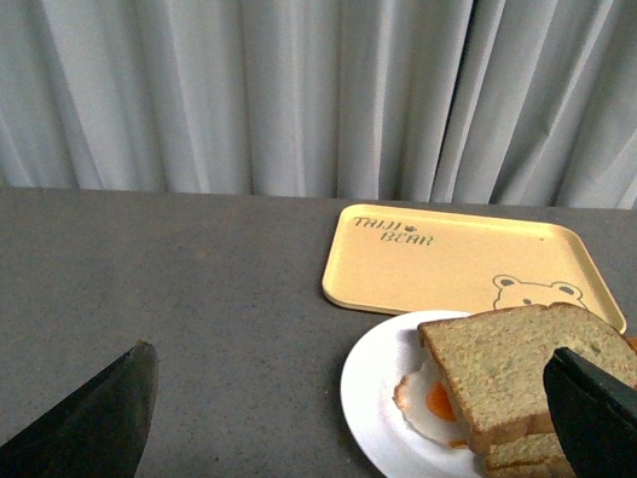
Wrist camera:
The left-right offset of the white plate @ (438, 474) with respect to the end effector is 86 mm right.
In the gripper's frame, the white plate @ (438, 474) sits relative to its pointing line, up or down, at 232 mm down.
Aligning the claw with the fried egg @ (421, 399) in the tool frame takes 87 mm right and 227 mm down.
In the gripper's forward direction, the gap from the tips to the fried egg @ (421, 399) measures 205 mm.
The remaining forward travel before the fingers are even with the white plate @ (438, 474) is 140 mm.
